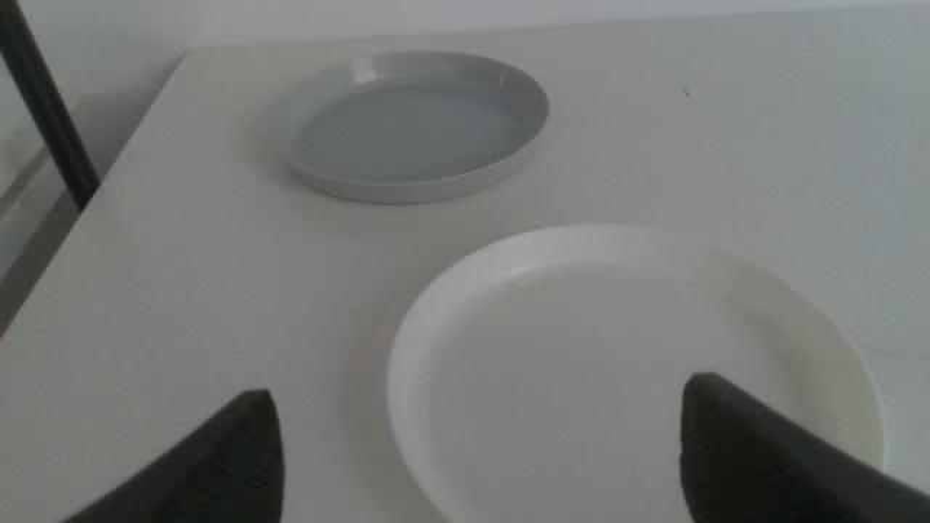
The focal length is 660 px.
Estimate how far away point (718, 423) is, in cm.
10.3
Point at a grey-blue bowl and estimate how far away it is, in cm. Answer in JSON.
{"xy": [414, 122], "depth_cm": 48.7}
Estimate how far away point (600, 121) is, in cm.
48.2
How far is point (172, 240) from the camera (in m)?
0.39
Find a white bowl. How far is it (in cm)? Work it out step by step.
Pixel: (625, 369)
Edge pixels: (388, 374), (868, 374)
Size in pixels = 868 - 388 = 480 px
Physical size ~ 19.5 cm
Depth = focal length * physical size / size in pixels = 660 * 19.5 / 480 = 26.8 cm
